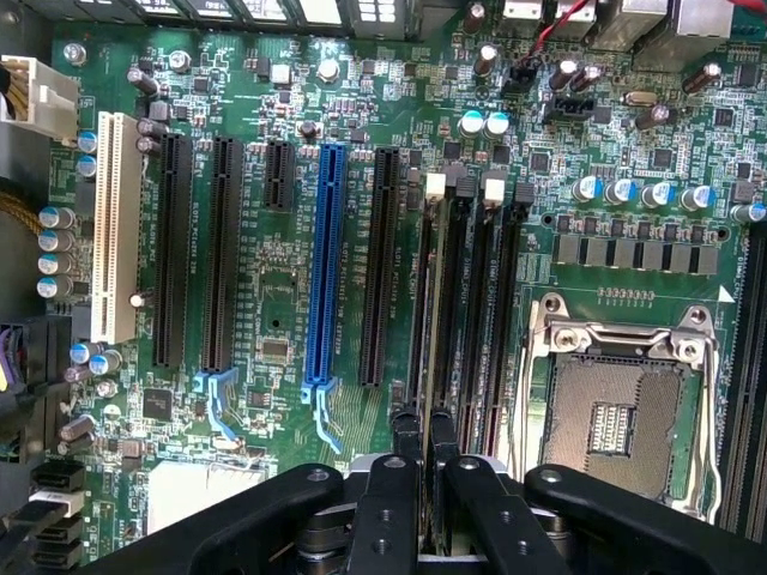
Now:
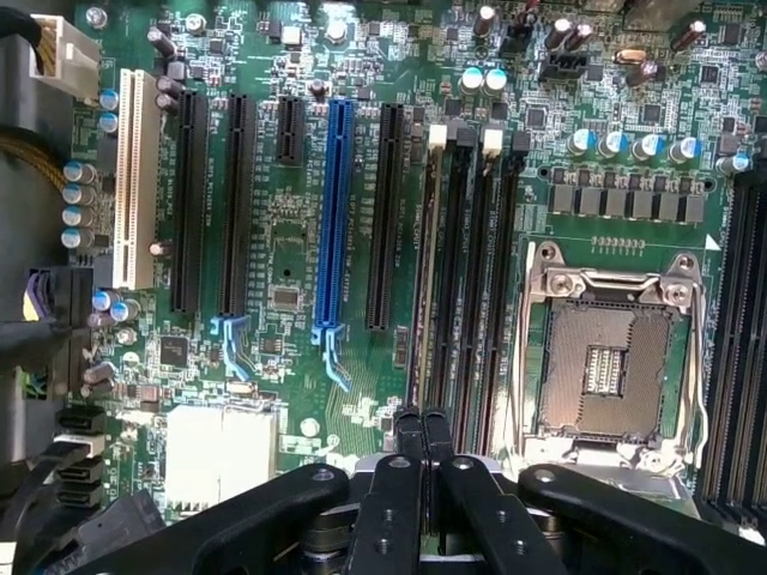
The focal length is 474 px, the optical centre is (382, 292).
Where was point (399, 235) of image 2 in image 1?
[395, 285]
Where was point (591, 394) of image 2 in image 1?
[596, 453]
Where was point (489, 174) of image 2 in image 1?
[490, 222]
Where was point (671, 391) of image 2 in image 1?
[682, 450]
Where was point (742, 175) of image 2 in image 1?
[757, 225]
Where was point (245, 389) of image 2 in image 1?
[231, 445]
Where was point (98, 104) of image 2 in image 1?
[77, 146]
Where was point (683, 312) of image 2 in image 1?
[695, 367]
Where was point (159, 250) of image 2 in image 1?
[141, 302]
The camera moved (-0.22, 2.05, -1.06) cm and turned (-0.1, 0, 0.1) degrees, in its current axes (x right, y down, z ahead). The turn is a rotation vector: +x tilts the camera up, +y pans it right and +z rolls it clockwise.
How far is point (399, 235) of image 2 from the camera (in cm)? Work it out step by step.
Same point in image 1: (395, 285)
Lens distortion: small
Without the rotation = (395, 285) rotated by (0.1, 0, -0.1) degrees = (395, 284)
Shift in y = 284 - 235 = 49 px
Pixels from centre = 284 - 292 = -8 px
Depth = (focal length × move down - pixels from centre × move ahead) / shift = (474 × 2.05 - (-8) × (-1.06)) / 49 = (971.7 - 8.48) / 49 = 963.22 / 49 = 19.7 cm
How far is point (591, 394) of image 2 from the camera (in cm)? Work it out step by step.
Same point in image 1: (596, 453)
Lens distortion: small
Without the rotation = (596, 453) rotated by (0.1, 0, -0.1) degrees = (596, 452)
Shift in y = 452 - 394 = 58 px
Pixels from centre = 452 - 292 = 160 px
Depth = (focal length × move down - pixels from centre × move ahead) / shift = (474 × 2.05 - 160 × (-1.06)) / 58 = (971.7 - (-169.6)) / 58 = 1141.3 / 58 = 19.7 cm
